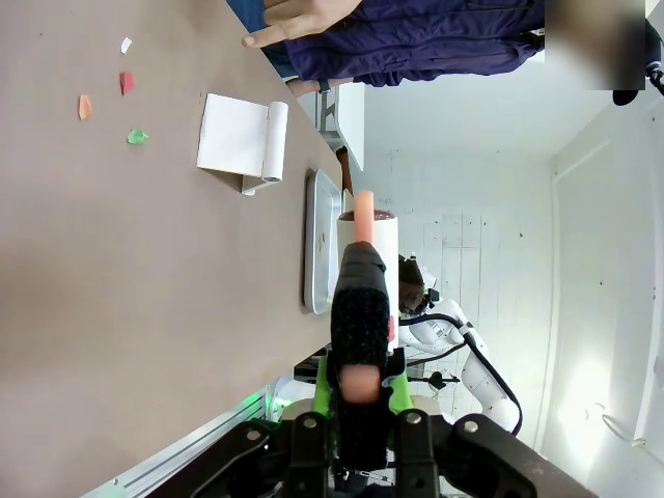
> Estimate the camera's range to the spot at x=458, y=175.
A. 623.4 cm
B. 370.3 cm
B
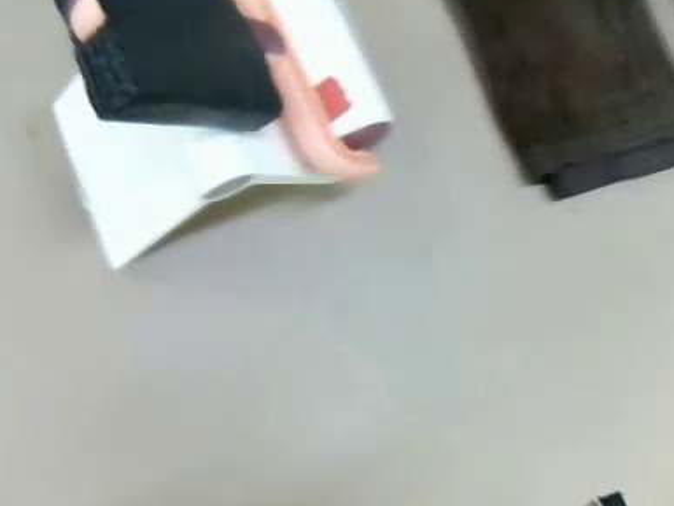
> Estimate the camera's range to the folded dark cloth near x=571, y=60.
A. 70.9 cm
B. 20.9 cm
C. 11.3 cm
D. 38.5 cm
D
